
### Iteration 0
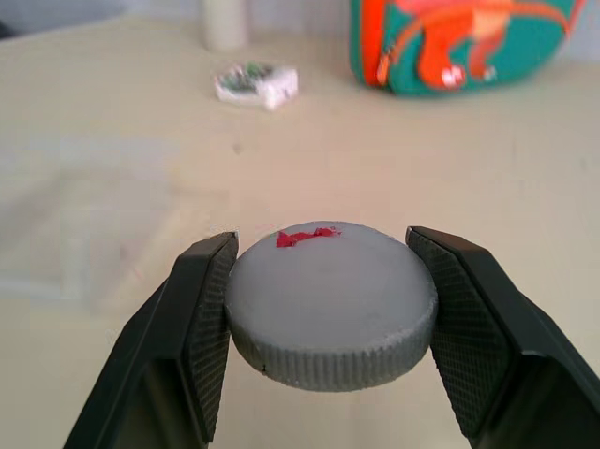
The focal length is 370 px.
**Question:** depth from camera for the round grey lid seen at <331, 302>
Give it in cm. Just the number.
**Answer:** 7.4

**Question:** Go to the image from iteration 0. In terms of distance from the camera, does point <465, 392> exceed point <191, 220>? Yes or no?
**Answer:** no


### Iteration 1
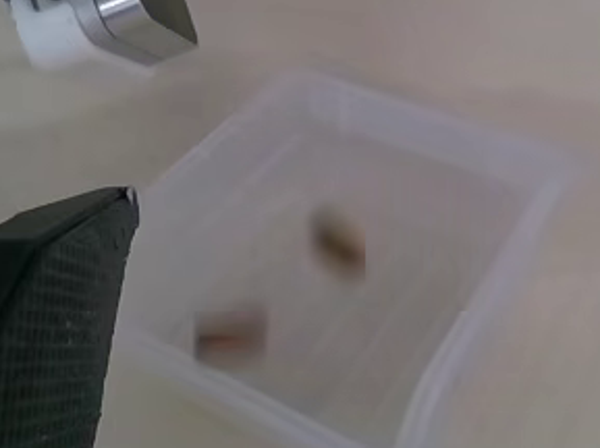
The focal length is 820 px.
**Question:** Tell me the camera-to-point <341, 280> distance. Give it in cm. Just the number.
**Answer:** 25.4

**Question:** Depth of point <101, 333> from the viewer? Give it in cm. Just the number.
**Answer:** 9.2

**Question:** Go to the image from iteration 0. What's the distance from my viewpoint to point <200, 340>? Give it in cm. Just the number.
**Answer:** 6.3

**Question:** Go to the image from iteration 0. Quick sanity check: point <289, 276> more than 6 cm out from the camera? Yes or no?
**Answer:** yes

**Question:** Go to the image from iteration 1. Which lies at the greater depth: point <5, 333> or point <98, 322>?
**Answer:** point <98, 322>

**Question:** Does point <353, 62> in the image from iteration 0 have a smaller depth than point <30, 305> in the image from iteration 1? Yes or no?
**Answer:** no

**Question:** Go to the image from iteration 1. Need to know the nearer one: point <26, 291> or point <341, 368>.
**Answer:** point <26, 291>

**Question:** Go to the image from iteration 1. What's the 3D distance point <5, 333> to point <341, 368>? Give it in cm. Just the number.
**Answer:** 16.4

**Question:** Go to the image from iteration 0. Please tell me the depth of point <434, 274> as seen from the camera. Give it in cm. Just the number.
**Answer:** 8.2

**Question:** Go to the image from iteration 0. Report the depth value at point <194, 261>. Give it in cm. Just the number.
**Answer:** 7.7

